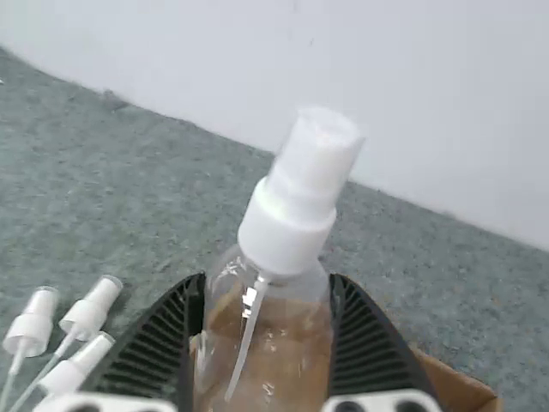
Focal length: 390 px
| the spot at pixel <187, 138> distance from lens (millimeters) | 471 |
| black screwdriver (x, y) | not in frame |
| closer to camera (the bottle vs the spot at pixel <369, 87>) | bottle |
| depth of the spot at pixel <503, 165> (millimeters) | 371 |
